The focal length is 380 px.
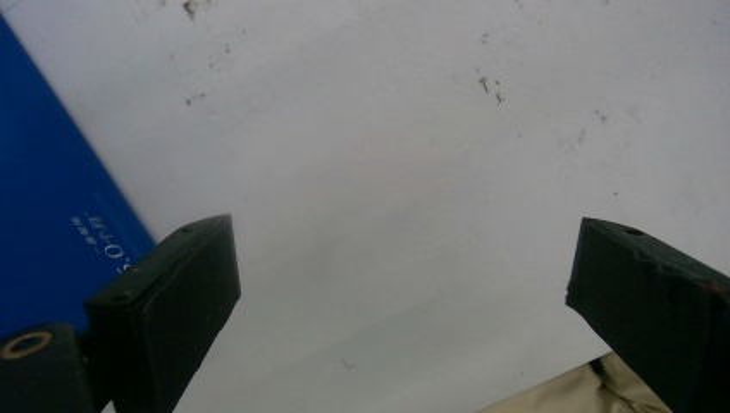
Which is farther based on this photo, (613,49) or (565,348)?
(565,348)

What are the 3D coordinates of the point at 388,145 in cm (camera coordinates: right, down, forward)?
(1.1, -3.1, 18.6)

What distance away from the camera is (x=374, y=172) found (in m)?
0.19

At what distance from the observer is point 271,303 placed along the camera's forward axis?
202 millimetres

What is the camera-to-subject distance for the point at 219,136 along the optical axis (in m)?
0.19

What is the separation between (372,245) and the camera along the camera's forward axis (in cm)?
19.5

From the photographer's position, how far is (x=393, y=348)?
206 millimetres

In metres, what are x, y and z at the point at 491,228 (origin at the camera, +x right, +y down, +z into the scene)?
(0.065, 0.011, 0.193)

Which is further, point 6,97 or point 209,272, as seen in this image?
point 6,97

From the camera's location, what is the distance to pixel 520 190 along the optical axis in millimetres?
189

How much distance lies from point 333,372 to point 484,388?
0.281 ft

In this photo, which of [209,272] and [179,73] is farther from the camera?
[179,73]

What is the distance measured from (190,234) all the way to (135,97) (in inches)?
5.40

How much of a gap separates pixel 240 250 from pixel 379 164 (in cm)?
8.6

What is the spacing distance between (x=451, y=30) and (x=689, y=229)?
15.9 cm

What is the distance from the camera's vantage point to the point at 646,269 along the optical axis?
6.9 cm

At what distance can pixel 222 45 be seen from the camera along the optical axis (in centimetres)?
17.8

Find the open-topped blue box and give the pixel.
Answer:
[52, 224]
